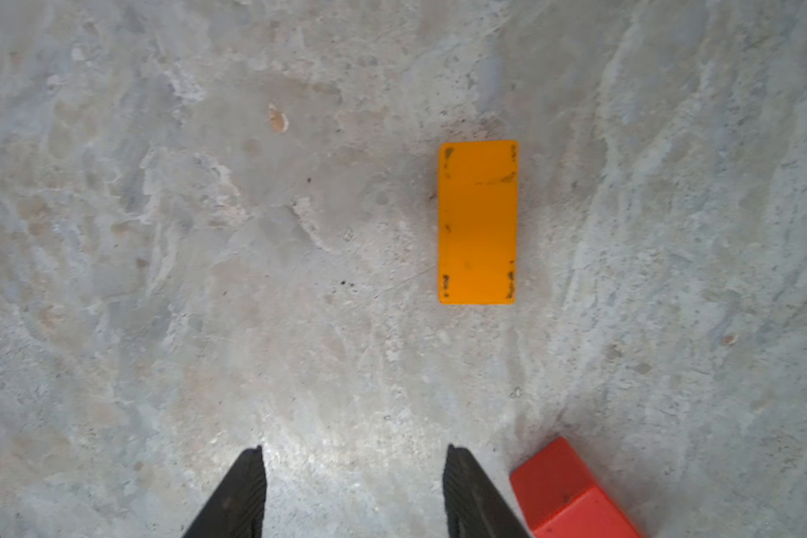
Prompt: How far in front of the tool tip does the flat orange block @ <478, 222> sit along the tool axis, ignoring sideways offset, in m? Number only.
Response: 0.076

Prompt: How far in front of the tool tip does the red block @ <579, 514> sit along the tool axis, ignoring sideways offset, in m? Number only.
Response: 0.025

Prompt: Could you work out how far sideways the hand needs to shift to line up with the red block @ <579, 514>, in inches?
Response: right by 3.3

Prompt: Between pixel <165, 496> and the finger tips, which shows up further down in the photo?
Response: pixel <165, 496>

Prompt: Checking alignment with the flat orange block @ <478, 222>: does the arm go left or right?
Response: right

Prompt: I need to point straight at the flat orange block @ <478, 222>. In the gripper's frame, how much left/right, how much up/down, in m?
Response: right by 0.049, up by 0.027

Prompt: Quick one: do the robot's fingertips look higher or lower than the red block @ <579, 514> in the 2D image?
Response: higher

